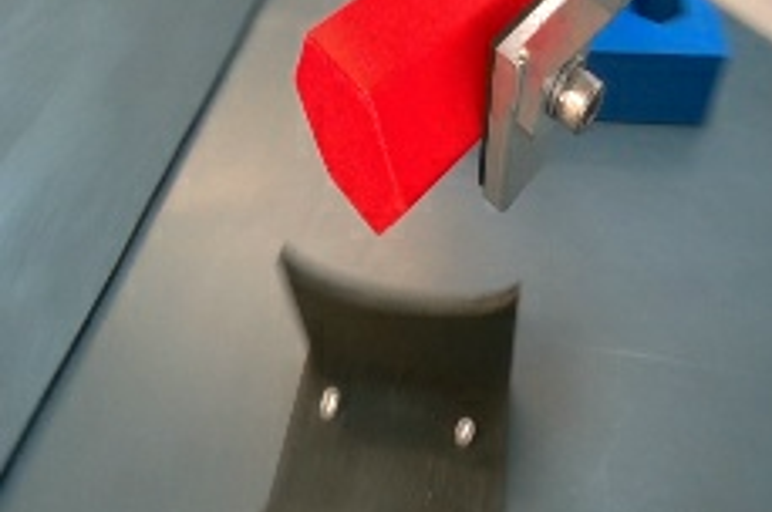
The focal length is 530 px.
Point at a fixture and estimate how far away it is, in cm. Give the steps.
Location: (392, 442)
Edges: (288, 435), (504, 470)
Apparent size = √((504 - 288)² + (470 - 435)²) = 219 px
Physical size ≈ 11.7 cm
Distance = focal length × physical size / apparent size = 530 × 11.7 / 219 = 28.3 cm
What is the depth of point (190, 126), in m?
0.422
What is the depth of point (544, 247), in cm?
34.7
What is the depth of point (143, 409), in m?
0.307
